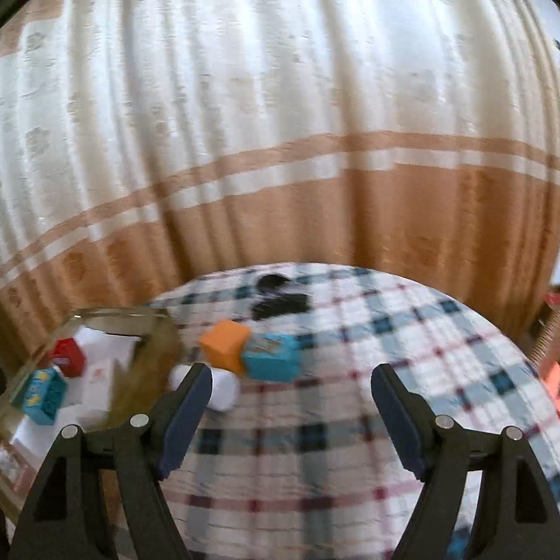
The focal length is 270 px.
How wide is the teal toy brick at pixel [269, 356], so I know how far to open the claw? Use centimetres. 4.9 cm
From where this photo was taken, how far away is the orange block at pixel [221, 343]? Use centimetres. 22.8 cm
